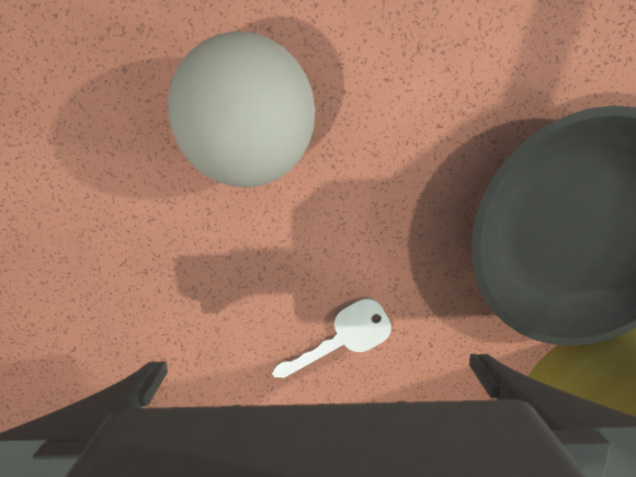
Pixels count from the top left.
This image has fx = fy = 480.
To point straight at the bowl at 591,225, the robot's hand shifts in its camera picture up.
Aiming the tool tip at the ball at 241,109 without moving forward requires 0.02 m to the left and 0.08 m up.
The arm's lateral step to align the jaws with the bowl at 591,225 is 0.10 m to the right.
For the fingers to line up with the surface at 58,88, the hand should shift 0.09 m to the left.
The left-right offset of the surface at 443,195 with respect to the end effector is 0.05 m to the right.
